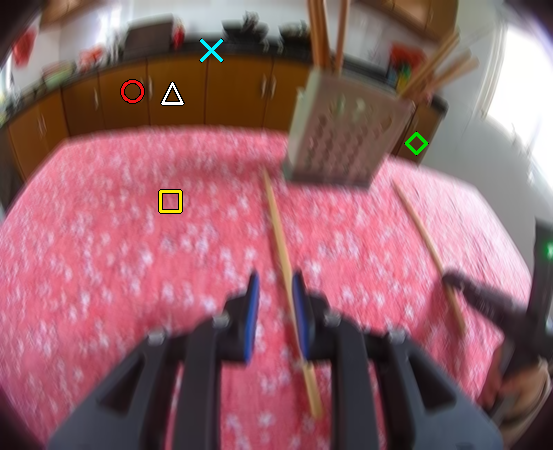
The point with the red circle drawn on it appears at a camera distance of 90.2 centimetres.
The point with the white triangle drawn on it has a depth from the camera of 101.0 centimetres.
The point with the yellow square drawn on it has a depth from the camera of 21.0 centimetres.
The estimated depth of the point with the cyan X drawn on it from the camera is 86.2 centimetres.
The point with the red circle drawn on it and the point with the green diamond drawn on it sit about 227.8 centimetres from each other.
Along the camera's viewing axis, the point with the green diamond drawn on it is 152.9 centimetres out.
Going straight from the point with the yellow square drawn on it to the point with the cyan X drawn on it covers 120.2 centimetres.
